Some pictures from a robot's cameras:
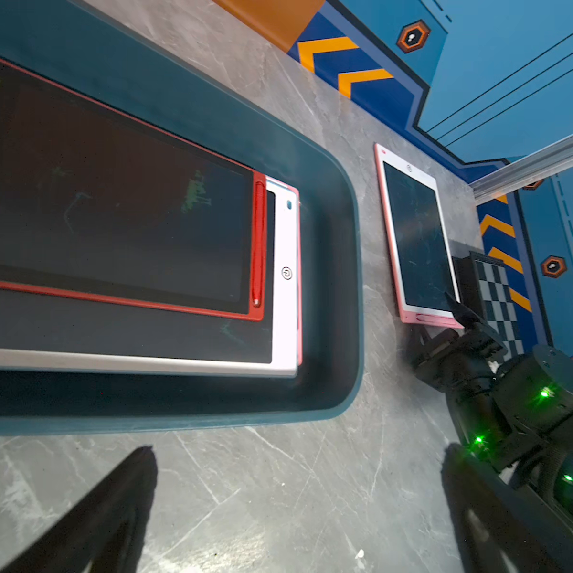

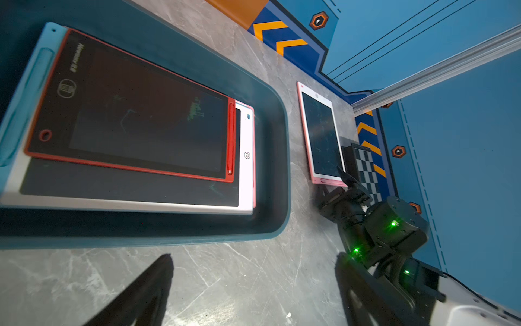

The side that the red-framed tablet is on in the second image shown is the left.
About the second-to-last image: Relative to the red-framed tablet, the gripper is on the right.
